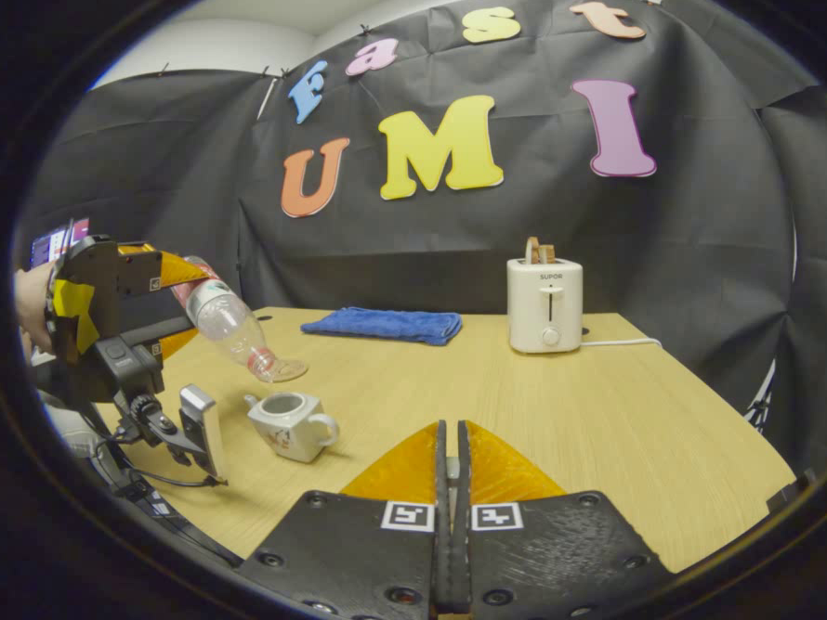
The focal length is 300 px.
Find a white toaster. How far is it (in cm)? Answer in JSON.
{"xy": [542, 284], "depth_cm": 45.1}
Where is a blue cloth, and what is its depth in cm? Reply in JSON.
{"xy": [413, 326], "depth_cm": 60.4}
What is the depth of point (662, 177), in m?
0.495
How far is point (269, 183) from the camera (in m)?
0.963
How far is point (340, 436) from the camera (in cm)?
26.0
